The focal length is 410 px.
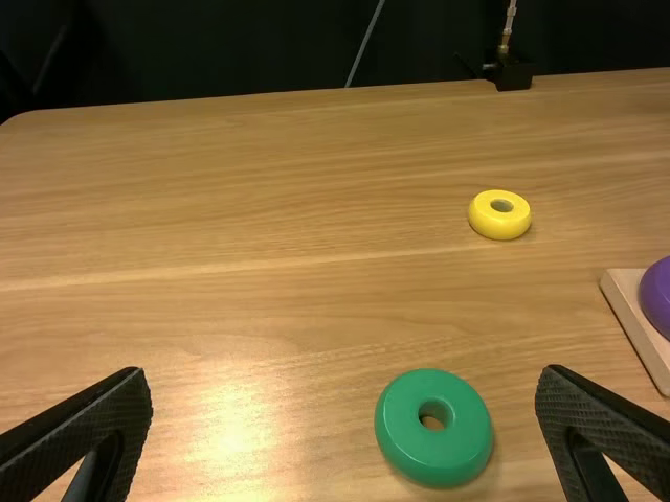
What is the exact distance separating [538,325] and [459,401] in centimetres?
9.2

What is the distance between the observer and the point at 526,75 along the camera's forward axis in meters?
0.540

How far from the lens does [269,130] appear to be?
0.488 meters

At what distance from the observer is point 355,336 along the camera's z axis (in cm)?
26.0

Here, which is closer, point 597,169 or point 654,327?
point 654,327

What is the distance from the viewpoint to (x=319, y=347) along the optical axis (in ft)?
0.835

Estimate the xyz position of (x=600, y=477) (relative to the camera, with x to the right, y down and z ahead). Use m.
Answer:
(0.043, 0.037, 0.066)

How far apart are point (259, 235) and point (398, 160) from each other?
172 millimetres

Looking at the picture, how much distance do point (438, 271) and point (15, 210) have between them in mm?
390

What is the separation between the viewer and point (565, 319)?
0.859ft

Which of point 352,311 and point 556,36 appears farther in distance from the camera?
point 556,36

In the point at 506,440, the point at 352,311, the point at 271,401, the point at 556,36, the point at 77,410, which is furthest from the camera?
the point at 556,36

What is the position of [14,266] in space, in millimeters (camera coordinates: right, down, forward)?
(-259, 14, 323)

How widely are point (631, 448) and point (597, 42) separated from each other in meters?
0.804

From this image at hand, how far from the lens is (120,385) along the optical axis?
0.239 ft

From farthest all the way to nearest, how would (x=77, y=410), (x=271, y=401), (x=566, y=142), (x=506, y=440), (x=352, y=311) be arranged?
(x=566, y=142) → (x=352, y=311) → (x=271, y=401) → (x=506, y=440) → (x=77, y=410)

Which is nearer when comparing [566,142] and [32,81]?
[566,142]

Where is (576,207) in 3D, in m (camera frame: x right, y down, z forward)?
(0.205, -0.036, 0.351)

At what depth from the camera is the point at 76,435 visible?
6.2 cm

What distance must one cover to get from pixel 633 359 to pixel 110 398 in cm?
27.4

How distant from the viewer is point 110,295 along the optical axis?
0.967 ft

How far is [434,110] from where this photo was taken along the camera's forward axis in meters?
0.513

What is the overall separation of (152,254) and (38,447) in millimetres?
290
